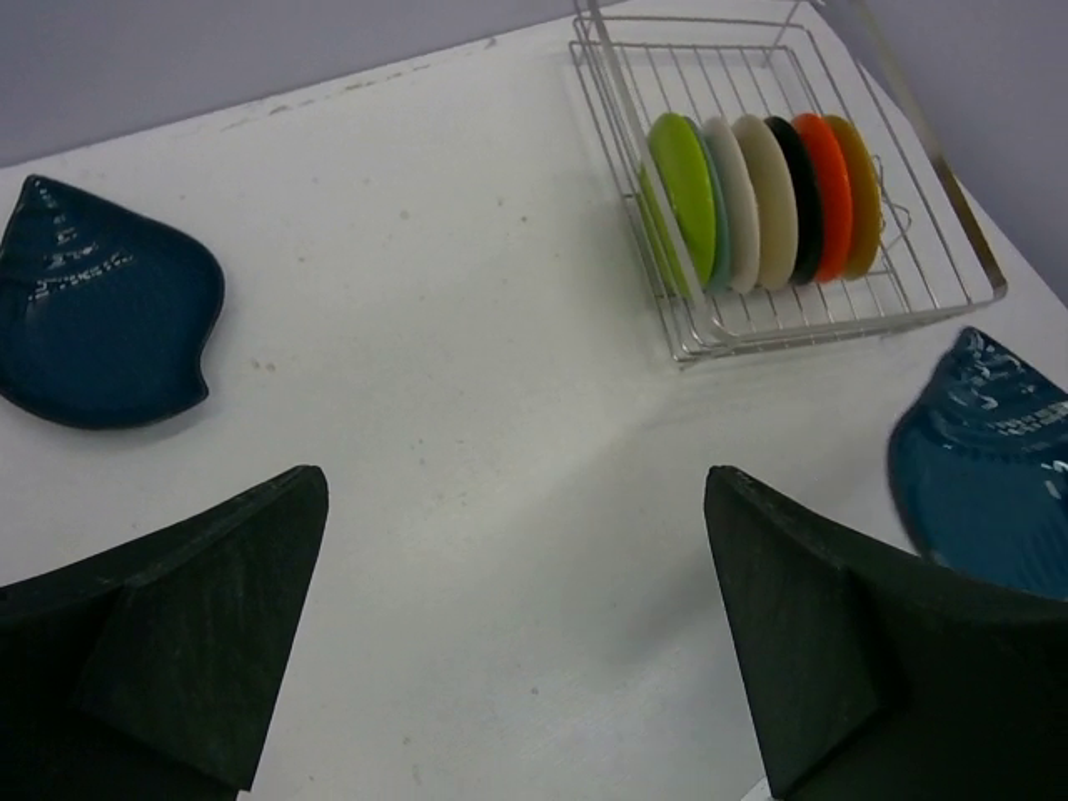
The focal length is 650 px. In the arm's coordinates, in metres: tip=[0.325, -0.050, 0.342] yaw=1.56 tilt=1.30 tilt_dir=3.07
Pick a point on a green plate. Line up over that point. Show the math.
Green plate: pixel (676, 149)
Where the gripper would land: (419, 622)
Gap right in the image ~ 0.161 m
Gap up in the image ~ 0.336 m
Image right, in the arm's axes = (cos(yaw), sin(yaw)) = (cos(1.56), sin(1.56)) = (0.011, 1.000)
Image up, in the arm's axes = (-sin(yaw), cos(yaw)) = (-1.000, 0.011)
Move = gap right * image right + gap up * image up = 0.161 * (0.011, 1.000) + 0.336 * (-1.000, 0.011) = (-0.334, 0.165) m
Target = tip + move = (0.325, -0.050) + (-0.334, 0.165) = (-0.009, 0.115) m
Distance to move = sqrt((-0.334)**2 + 0.165**2) = 0.373 m
Lined up before the move (within 0.02 m)? 0.373 >= 0.02, so no
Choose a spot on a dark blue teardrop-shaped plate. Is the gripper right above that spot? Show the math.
Dark blue teardrop-shaped plate: pixel (109, 292)
Where the gripper would land: (419, 622)
Gap right in the image ~ -0.235 m
Gap up in the image ~ 0.211 m
Image right, in the arm's axes = (cos(yaw), sin(yaw)) = (cos(1.56), sin(1.56)) = (0.011, 1.000)
Image up, in the arm's axes = (-sin(yaw), cos(yaw)) = (-1.000, 0.011)
Move = gap right * image right + gap up * image up = -0.235 * (0.011, 1.000) + 0.211 * (-1.000, 0.011) = (-0.214, -0.233) m
Target = tip + move = (0.325, -0.050) + (-0.214, -0.233) = (0.111, -0.283) m
Distance to move = sqrt((-0.214)**2 + (-0.233)**2) = 0.316 m
Lined up (within 0.02 m)? 0.316 >= 0.02, so no
